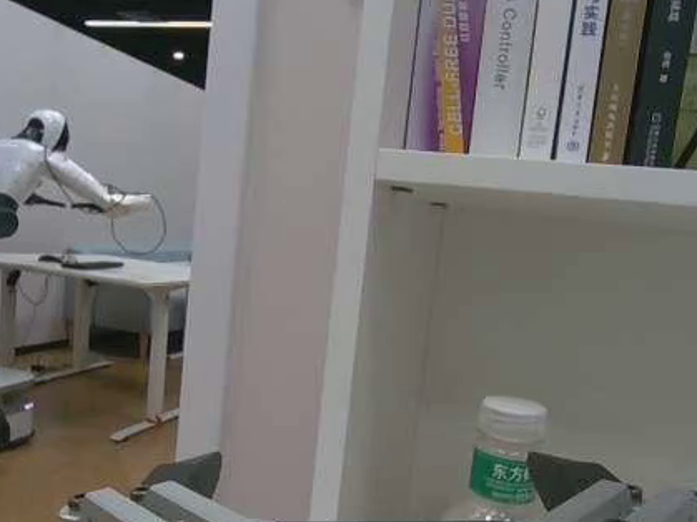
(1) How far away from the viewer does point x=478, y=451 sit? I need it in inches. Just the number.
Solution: 15.3
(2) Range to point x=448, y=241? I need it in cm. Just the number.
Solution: 60.4
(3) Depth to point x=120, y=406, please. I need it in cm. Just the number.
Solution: 326.4
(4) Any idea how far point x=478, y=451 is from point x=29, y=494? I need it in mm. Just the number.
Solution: 2273
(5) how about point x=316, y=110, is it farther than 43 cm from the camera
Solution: Yes.
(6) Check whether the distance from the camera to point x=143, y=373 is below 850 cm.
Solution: Yes.
